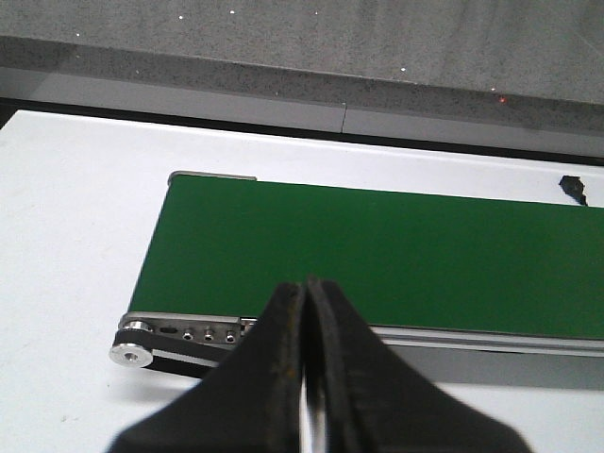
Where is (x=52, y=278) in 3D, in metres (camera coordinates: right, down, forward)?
(-0.220, 0.064, 0.409)

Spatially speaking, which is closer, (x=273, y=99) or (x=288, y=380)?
(x=288, y=380)

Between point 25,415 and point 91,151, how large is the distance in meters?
0.311

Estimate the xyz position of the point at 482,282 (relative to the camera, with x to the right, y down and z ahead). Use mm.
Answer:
(143, 61, 370)

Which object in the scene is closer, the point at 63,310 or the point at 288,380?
the point at 288,380

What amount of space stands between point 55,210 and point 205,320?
249 millimetres

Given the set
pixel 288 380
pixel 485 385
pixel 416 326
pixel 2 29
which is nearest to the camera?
pixel 288 380

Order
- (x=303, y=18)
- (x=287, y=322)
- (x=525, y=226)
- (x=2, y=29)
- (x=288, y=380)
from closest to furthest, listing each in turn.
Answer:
(x=288, y=380) → (x=287, y=322) → (x=525, y=226) → (x=2, y=29) → (x=303, y=18)

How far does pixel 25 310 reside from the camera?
1.259 feet

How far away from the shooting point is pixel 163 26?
1.940 ft

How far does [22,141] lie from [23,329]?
26.9 cm

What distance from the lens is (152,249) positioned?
359 mm

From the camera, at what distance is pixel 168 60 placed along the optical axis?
21.50 inches

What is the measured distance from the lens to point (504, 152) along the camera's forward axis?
63.2 centimetres

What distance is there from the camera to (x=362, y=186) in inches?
21.75

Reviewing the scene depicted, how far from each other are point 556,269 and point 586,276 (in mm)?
24

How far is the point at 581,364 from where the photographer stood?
1.317ft

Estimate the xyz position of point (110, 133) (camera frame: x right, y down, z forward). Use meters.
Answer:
(-0.237, -0.089, 0.575)

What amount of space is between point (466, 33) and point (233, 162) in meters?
0.409

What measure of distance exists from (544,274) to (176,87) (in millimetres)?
448

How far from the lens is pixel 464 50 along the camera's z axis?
64.3 cm

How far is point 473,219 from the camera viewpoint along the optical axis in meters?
0.425
